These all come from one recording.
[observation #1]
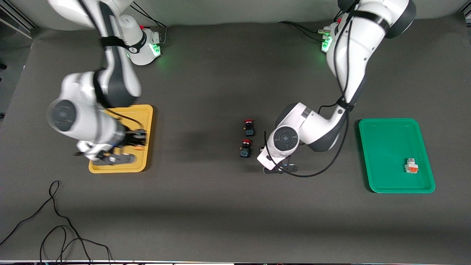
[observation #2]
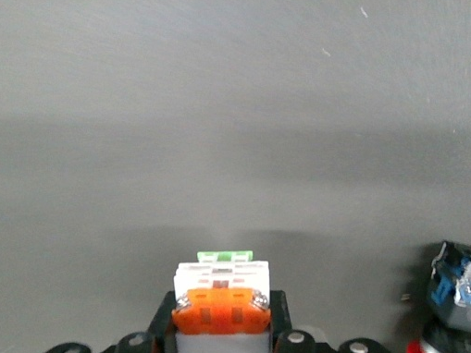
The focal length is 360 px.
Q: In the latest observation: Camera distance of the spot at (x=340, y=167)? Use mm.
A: 192 millimetres
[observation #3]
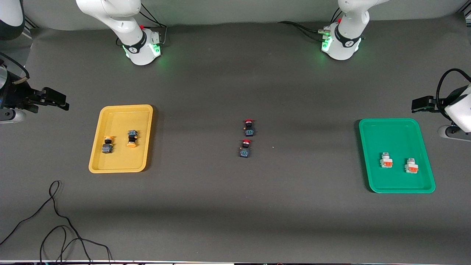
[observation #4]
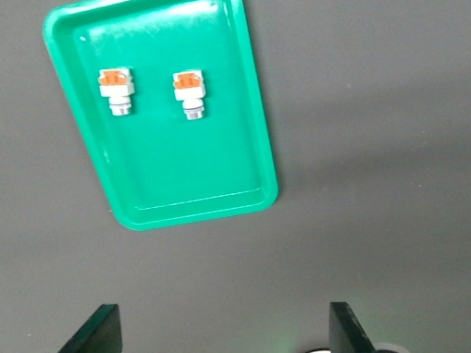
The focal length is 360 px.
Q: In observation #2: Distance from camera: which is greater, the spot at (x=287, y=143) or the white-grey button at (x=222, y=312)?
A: The spot at (x=287, y=143)
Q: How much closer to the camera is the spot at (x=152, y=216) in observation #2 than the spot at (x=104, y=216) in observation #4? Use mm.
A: 403 millimetres
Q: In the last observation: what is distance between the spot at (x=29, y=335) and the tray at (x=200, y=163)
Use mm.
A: 534 millimetres
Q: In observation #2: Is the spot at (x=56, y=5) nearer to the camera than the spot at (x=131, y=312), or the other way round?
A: The spot at (x=56, y=5)
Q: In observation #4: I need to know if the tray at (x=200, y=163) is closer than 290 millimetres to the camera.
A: No
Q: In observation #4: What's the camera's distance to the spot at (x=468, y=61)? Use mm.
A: 476 millimetres
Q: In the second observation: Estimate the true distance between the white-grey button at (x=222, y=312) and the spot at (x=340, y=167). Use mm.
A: 107 millimetres
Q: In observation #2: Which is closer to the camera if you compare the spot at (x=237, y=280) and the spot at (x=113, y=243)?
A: The spot at (x=237, y=280)
